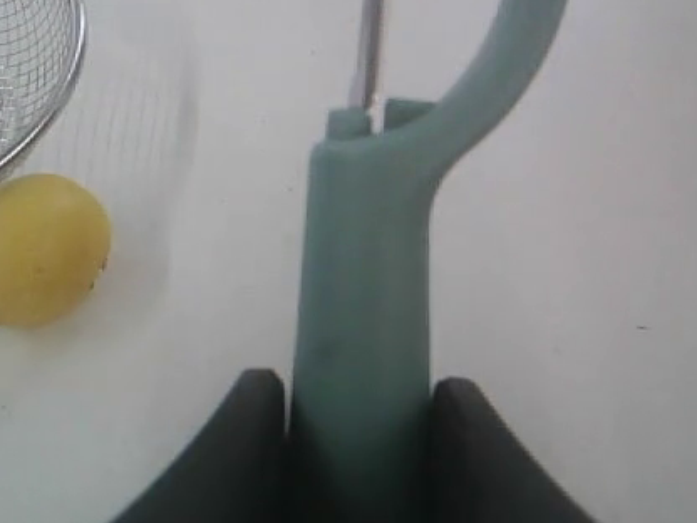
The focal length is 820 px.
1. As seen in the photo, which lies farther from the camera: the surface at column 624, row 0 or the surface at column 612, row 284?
surface at column 624, row 0
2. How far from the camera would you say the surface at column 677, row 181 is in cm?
41.7
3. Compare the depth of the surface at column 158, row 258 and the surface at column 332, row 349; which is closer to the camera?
surface at column 332, row 349
